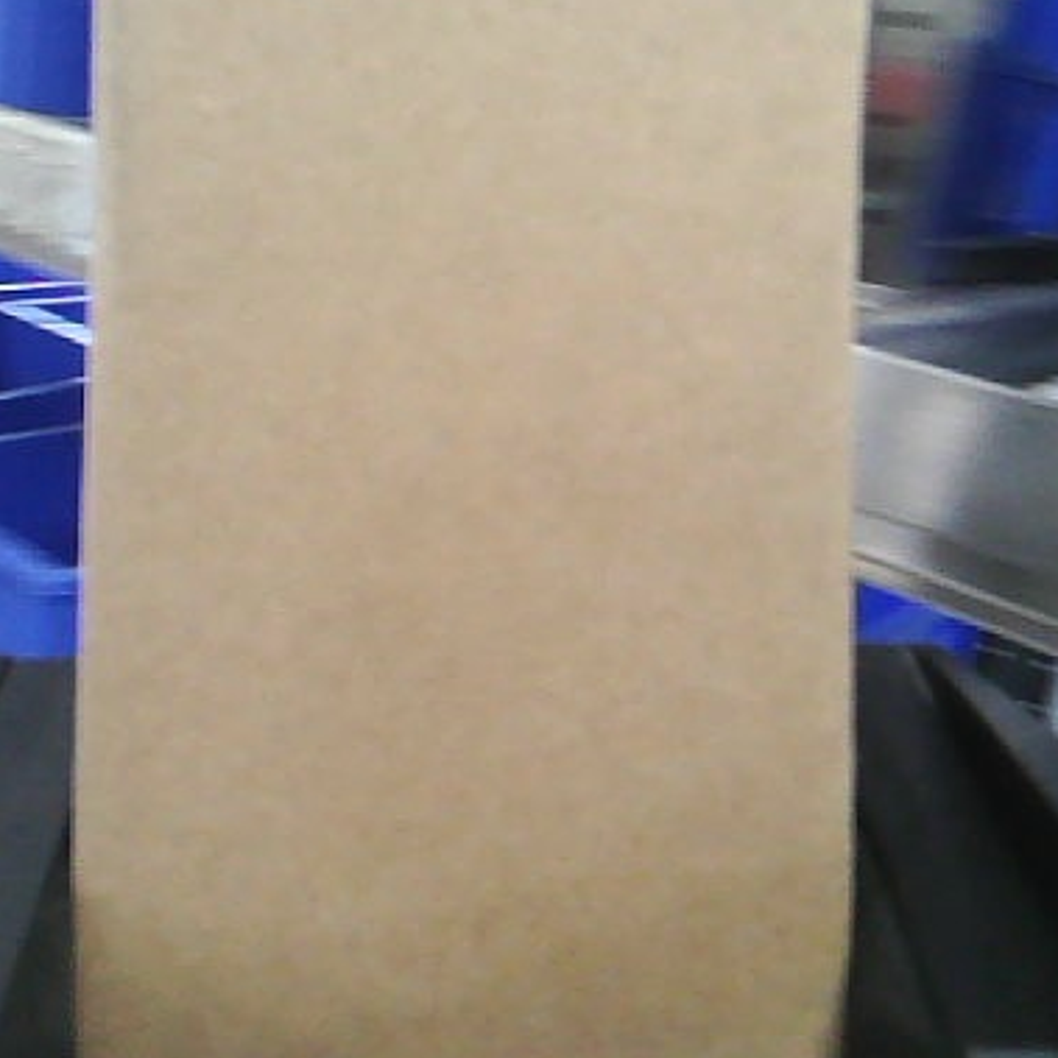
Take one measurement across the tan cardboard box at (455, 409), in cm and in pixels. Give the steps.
True size ~ 4.6 cm
Edge pixels: (91, 402), (848, 417)
Size in the image = sqrt((848 - 91)**2 + (417 - 402)**2) = 757 px
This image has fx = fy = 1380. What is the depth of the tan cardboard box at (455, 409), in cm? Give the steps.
Depth = focal length * true size / size in the image = 1380 * 4.6 / 757 = 8.4 cm
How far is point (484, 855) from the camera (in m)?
0.083
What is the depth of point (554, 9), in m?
0.082
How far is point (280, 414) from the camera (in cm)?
8.3
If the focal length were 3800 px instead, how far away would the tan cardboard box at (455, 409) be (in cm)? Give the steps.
Depth = focal length * true size / size in the image = 3800 * 4.6 / 757 = 23.1 cm
